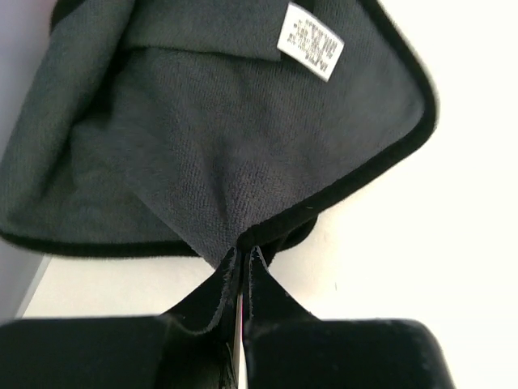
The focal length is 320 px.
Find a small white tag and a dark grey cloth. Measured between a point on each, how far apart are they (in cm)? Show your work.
Small white tag: at (306, 40), depth ≈ 17.0 cm
Dark grey cloth: at (189, 138), depth ≈ 17.4 cm
Gap across the image ≈ 8.3 cm
Depth gap = 17.4 - 17.0 = 0.4 cm
Distance = √(gap across the image² + depth gap²) = √(8.3² + 0.4²) = 8.3 cm
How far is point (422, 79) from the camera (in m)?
0.178
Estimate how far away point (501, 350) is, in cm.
18.4
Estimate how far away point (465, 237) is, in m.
0.183
